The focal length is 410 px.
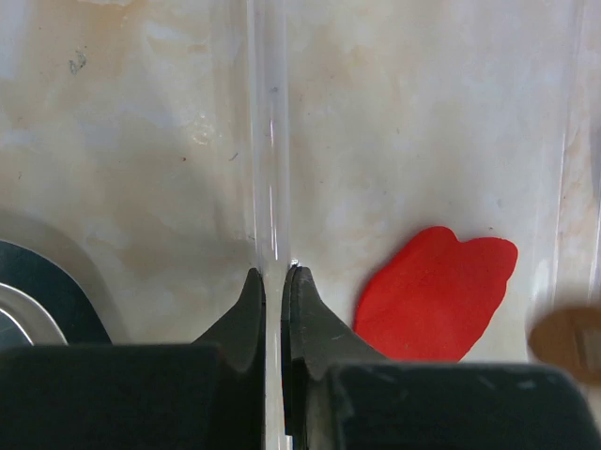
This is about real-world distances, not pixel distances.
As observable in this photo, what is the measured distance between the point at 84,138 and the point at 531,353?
1.013ft

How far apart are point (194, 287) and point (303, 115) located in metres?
0.078

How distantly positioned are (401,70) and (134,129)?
0.120 m

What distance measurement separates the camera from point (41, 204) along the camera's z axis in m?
0.115

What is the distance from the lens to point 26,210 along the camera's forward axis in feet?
0.372

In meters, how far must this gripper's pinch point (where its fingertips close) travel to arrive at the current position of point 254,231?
0.021

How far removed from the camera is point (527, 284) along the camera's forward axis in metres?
0.272

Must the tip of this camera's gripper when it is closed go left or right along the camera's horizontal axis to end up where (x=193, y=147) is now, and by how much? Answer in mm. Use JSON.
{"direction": "left", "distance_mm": 30}

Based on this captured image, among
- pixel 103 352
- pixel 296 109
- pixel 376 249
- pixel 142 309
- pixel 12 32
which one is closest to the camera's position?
pixel 103 352

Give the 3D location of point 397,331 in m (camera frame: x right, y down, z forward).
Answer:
(0.048, 0.053, 0.202)

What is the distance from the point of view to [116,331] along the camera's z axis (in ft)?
0.436

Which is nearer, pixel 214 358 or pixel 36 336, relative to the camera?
pixel 214 358

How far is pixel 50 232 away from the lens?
0.118m

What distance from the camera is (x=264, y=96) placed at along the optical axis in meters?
0.149

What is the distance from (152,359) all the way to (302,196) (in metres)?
0.134

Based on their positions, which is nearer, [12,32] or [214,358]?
[214,358]

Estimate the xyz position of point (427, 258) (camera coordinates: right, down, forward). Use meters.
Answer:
(0.064, 0.017, 0.207)

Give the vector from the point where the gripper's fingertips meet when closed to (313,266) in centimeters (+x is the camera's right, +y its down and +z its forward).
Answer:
(1.2, -0.2, 2.4)

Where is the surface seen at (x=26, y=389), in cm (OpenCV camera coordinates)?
(-2.2, 1.3, 3.1)

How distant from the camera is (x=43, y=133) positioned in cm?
11.3

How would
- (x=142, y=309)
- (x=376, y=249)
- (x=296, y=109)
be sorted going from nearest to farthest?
(x=142, y=309)
(x=296, y=109)
(x=376, y=249)

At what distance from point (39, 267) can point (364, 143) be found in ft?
0.430

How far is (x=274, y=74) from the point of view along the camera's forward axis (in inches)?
5.90

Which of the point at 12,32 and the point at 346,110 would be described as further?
the point at 346,110

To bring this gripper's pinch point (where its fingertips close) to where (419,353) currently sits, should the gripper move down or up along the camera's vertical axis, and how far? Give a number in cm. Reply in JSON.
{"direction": "down", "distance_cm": 4.8}

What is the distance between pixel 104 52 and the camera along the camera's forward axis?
0.118 metres

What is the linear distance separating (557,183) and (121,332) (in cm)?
27.6
